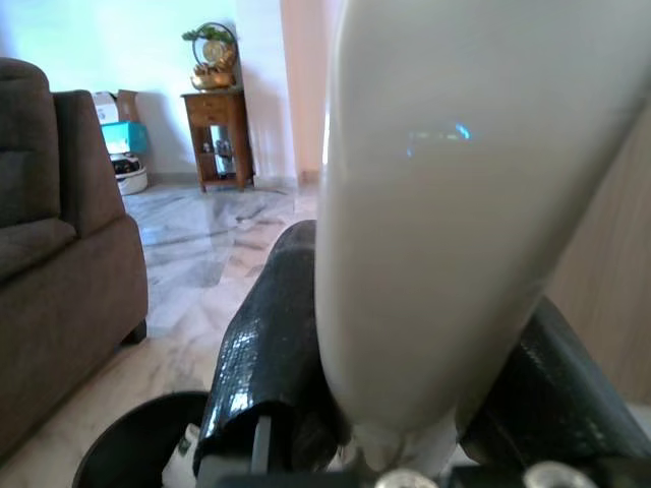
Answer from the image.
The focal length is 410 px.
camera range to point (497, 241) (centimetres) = 6.3
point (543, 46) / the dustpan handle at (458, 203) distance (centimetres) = 2.3
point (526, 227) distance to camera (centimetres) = 6.3
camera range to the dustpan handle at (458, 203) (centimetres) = 6.2
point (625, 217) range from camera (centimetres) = 87.4
